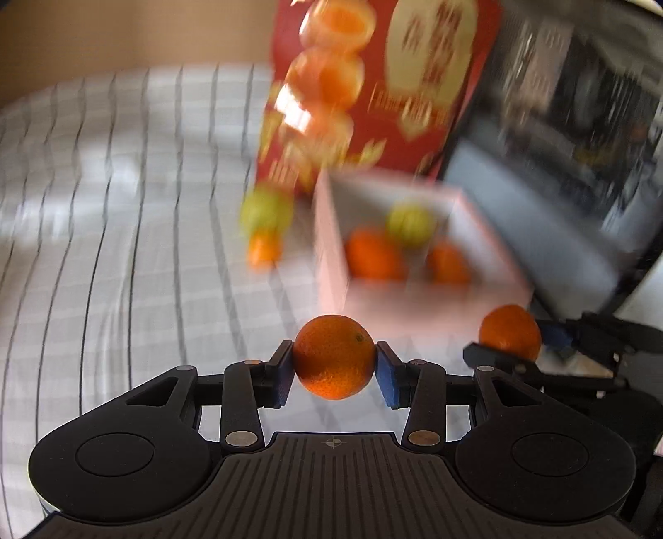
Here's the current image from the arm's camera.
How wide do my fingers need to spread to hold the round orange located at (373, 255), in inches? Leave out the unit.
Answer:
1.9
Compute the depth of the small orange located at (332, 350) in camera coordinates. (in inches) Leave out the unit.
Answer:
4.9
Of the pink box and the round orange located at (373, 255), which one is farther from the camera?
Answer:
pink box
